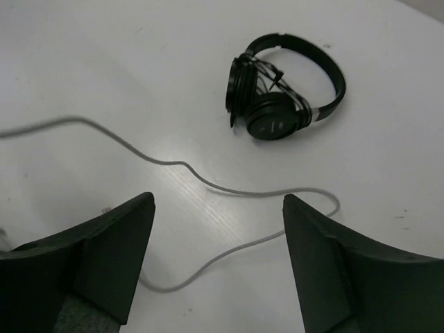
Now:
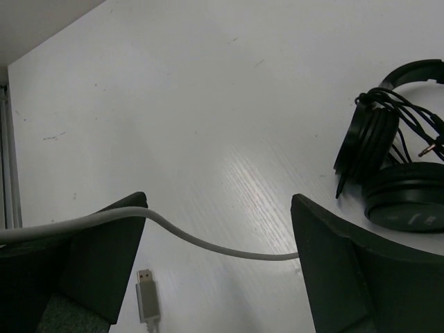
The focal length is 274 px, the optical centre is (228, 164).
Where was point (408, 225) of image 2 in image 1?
[272, 133]
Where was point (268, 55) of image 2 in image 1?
[169, 39]
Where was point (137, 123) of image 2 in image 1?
[70, 105]
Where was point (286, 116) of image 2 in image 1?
[191, 82]
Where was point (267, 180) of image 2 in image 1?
[185, 127]
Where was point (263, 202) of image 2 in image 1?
[185, 143]
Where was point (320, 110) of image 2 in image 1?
[214, 75]
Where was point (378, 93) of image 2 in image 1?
[244, 56]
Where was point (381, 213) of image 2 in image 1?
[255, 126]
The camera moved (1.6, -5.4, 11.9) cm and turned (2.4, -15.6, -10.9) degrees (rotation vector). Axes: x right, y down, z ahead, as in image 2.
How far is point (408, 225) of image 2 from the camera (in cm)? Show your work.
In image 1: (272, 133)
Lens distortion: small
With the camera's turn undone = (272, 133) rotated by (-2.4, 15.6, 10.9) degrees = (358, 159)
Disparity in y = 159 − 225 = -66 px
Pixels from centre = 159 − 164 = -5 px
Depth = (focal length × move down − pixels from centre × move ahead) / disparity = (274 × (-5.4) − (-5) × 11.9) / (-66) = (-1479.6 − (-59.5)) / (-66) = -1420.1 / (-66) = 21.5 cm
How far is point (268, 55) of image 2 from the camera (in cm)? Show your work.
In image 1: (169, 39)
Lens distortion: small
With the camera's turn undone = (169, 39) rotated by (-2.4, 15.6, 10.9) degrees = (267, 52)
Disparity in y = 52 − 55 = -3 px, too small to triangulate
Depth ≈ 35.7 cm
